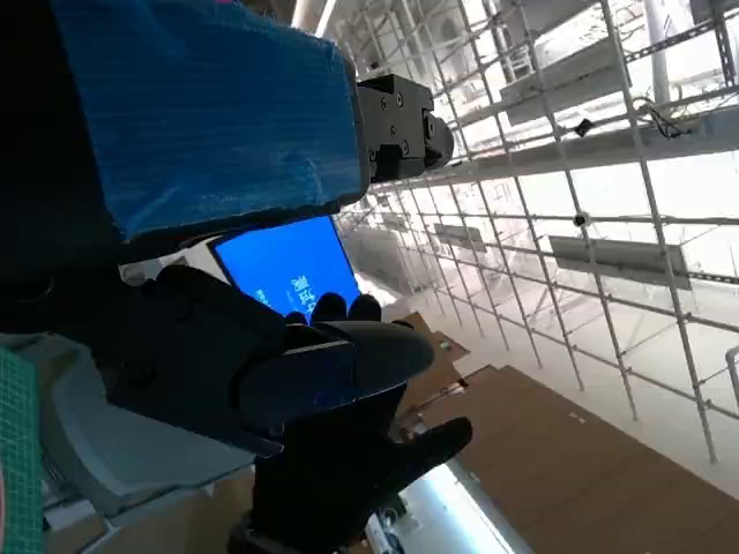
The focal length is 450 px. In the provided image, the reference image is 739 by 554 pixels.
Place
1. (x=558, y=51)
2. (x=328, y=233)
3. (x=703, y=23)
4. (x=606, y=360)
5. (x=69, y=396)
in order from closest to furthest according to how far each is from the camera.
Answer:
(x=69, y=396)
(x=328, y=233)
(x=703, y=23)
(x=558, y=51)
(x=606, y=360)

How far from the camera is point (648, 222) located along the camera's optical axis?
8.207 ft

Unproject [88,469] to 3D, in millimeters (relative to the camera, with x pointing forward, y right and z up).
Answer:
(969, -605, -409)

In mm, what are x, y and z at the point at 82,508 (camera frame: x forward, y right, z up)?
(1420, -905, -724)

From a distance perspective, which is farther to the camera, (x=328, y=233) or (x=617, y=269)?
(x=617, y=269)

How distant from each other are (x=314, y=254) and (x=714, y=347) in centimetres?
244.1

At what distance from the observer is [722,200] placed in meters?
2.144

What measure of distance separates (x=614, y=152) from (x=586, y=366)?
1.738 meters

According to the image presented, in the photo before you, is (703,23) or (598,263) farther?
(598,263)

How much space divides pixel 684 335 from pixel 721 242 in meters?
0.634

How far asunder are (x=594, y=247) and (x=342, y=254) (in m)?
2.199

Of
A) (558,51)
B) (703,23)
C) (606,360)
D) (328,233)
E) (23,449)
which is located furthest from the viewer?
(606,360)

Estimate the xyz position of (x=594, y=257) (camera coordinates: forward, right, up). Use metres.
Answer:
(2.970, 1.489, 0.145)

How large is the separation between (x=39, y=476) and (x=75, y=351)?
0.667 meters

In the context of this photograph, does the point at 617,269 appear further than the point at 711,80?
Yes

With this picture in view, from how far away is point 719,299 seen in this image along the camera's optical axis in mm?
2409

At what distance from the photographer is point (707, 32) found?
2.010 metres

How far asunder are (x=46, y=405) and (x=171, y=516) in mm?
1407

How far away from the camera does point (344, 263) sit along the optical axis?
1.421 metres

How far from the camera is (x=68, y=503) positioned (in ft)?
4.547

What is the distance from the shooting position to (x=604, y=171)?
2706mm

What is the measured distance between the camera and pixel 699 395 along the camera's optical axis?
2614mm

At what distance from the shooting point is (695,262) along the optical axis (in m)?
2.391
